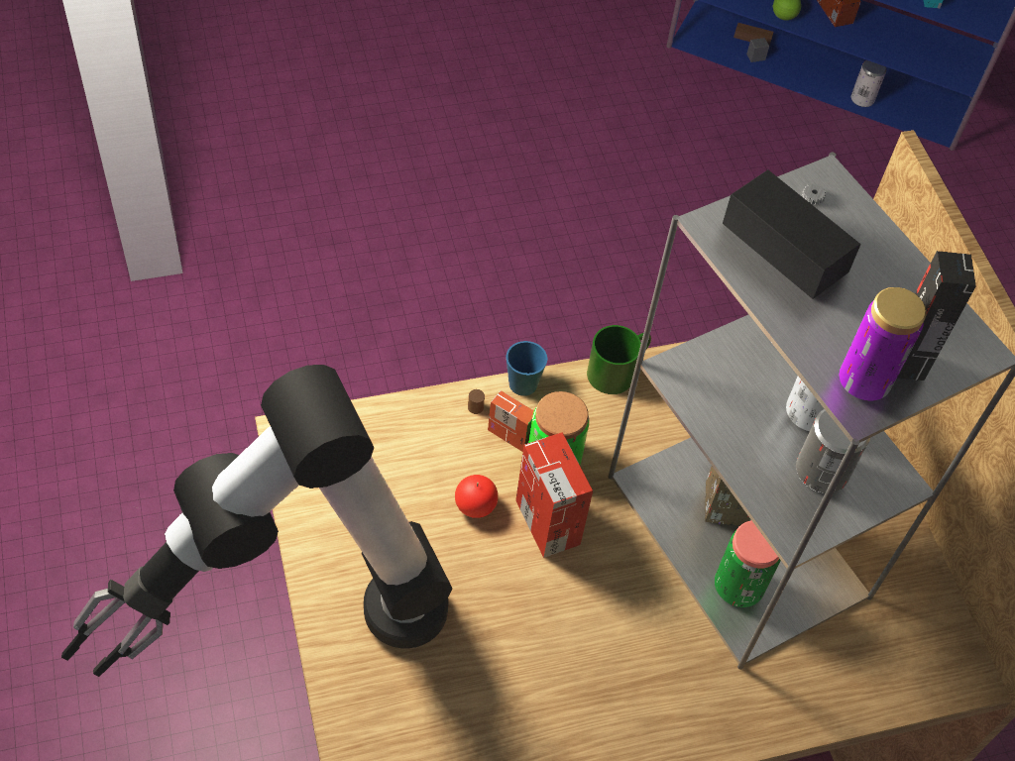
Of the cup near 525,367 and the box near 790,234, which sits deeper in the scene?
The cup is deeper.
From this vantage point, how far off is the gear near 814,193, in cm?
About 178 cm.
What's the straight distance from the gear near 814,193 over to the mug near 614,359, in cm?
About 67 cm apart.
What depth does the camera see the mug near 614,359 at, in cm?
239 cm or so.
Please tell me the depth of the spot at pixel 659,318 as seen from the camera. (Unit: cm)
I'd estimate 342 cm.
